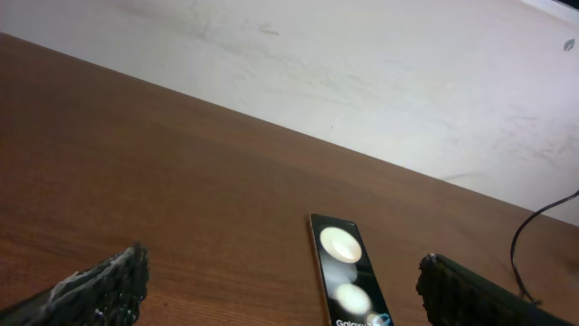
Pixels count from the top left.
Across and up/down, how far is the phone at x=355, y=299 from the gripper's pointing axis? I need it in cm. Right 6.9cm and down 19.2cm.
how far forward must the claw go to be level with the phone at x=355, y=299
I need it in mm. 143mm.
